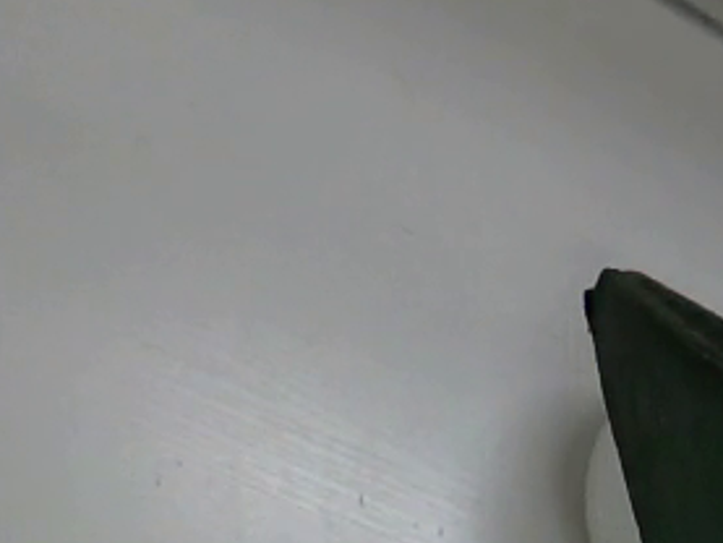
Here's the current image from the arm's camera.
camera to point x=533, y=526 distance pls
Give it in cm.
52.7 cm
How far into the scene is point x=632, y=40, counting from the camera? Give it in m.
0.693 m
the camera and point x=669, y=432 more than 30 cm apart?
No
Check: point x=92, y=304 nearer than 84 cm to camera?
Yes
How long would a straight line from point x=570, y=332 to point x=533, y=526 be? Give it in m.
0.111 m
